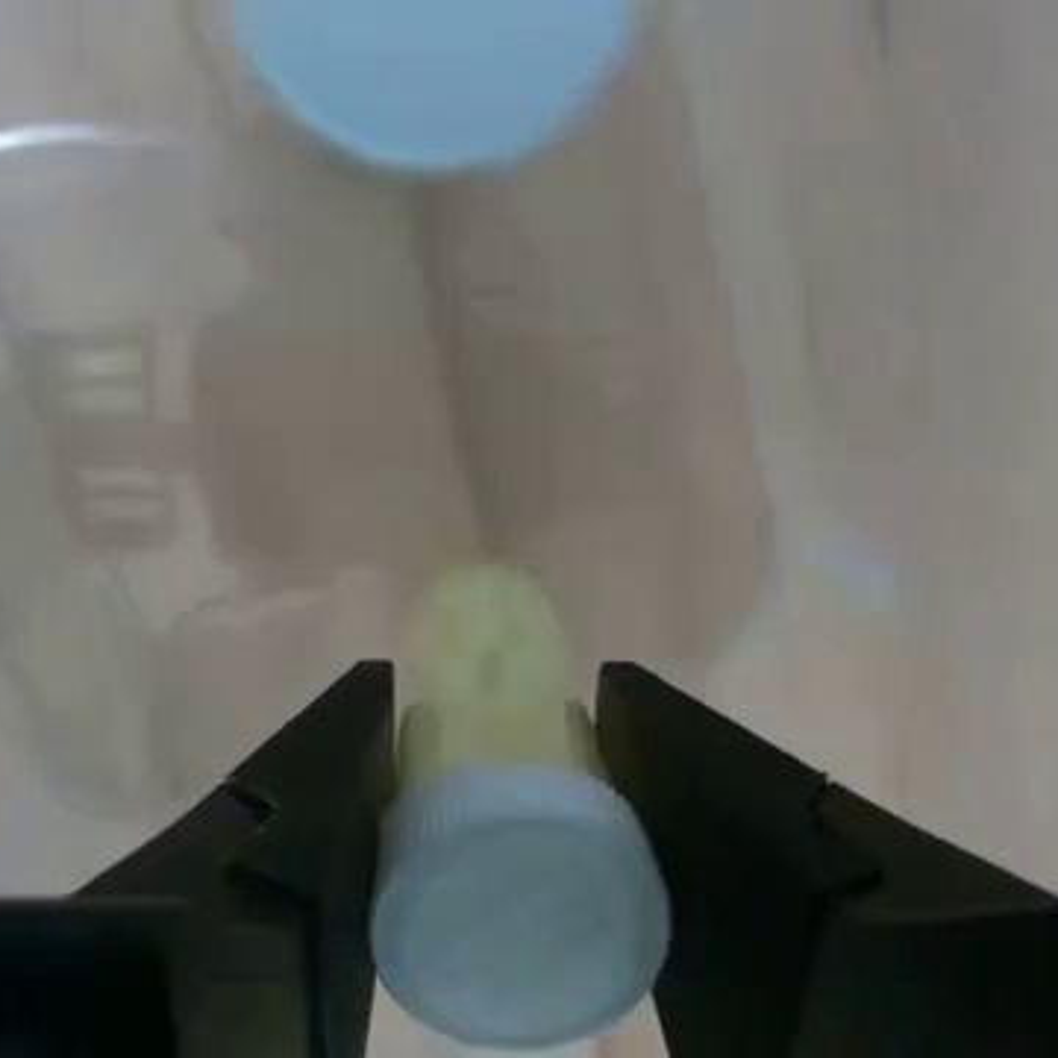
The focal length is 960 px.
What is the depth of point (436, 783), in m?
0.08
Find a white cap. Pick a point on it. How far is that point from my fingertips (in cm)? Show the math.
Where the fingertips would meet: pixel (511, 700), depth ≈ 10.9 cm
White cap: pixel (524, 909), depth ≈ 7.3 cm
Forward = object depth − fingertip depth = 7.3 − 10.9 = -3.6 cm
Right of the fingertips ≈ -0.2 cm
Down from the fingertips ≈ 1.0 cm
Total distance = √(forward² + right² + down²) = √((-3.6)² + (-0.2)² + 1.0²) = 3.7 cm
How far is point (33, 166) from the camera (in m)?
0.12
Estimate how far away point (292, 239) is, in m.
0.13
